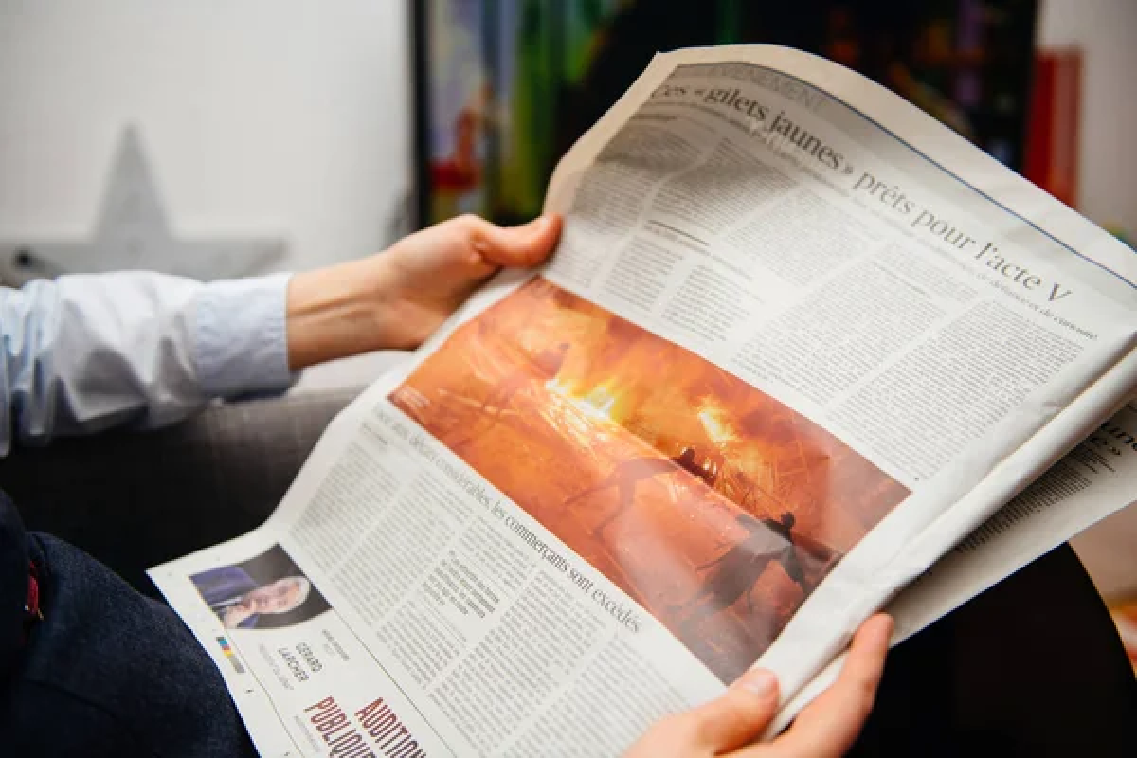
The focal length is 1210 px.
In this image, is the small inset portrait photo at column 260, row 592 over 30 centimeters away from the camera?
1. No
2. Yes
2. Yes

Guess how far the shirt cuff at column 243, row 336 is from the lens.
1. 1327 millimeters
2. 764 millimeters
2. 764 millimeters

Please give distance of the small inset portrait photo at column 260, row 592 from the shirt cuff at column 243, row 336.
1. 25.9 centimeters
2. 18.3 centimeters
2. 18.3 centimeters

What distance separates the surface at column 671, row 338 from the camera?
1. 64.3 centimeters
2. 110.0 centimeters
1. 64.3 centimeters

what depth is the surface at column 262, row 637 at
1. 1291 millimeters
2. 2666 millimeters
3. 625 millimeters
3. 625 millimeters

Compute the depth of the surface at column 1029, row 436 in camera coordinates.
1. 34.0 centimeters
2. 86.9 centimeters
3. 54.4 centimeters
3. 54.4 centimeters

